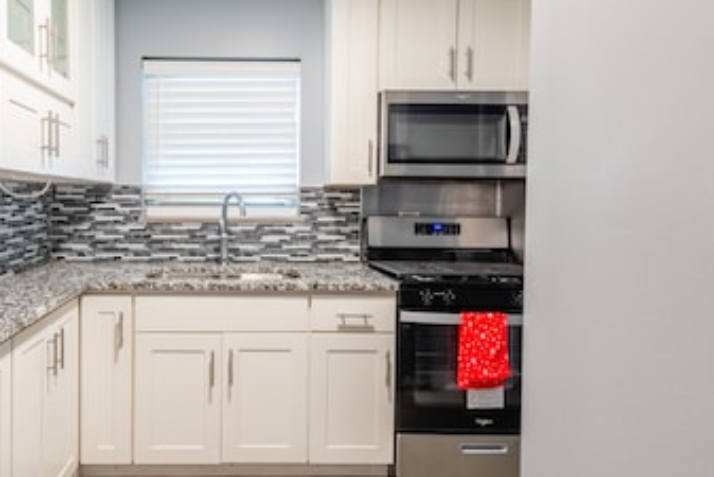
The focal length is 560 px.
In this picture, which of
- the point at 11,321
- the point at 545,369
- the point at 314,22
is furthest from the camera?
the point at 314,22

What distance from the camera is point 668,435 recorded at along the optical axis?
2.35 ft

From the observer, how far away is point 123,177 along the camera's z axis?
2870 millimetres

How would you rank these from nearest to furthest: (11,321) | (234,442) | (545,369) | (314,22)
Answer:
1. (545,369)
2. (11,321)
3. (234,442)
4. (314,22)

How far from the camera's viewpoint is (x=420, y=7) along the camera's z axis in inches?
109

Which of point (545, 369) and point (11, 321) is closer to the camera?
point (545, 369)

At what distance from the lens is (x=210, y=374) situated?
2.42 m

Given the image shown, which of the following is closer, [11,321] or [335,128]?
[11,321]

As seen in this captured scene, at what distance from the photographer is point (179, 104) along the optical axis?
2910 mm

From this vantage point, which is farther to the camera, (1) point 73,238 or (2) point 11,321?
(1) point 73,238

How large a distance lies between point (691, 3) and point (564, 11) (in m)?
0.26

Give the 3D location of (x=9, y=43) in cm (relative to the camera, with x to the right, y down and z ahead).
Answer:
(-100, -56, 143)

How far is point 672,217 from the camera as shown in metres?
0.69

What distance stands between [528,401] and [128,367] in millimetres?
1821

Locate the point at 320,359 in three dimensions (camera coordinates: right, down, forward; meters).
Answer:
(-0.18, 0.51, 2.52)

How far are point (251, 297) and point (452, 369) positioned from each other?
0.90 m

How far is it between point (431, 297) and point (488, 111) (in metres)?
0.95

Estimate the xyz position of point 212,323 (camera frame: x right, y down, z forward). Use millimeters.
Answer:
(-634, 359, 2396)

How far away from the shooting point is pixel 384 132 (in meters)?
2.73

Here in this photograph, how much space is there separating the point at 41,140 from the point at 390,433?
1866mm

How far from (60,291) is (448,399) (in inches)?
65.3

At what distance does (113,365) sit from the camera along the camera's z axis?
7.59 feet

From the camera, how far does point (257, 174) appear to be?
9.95 feet
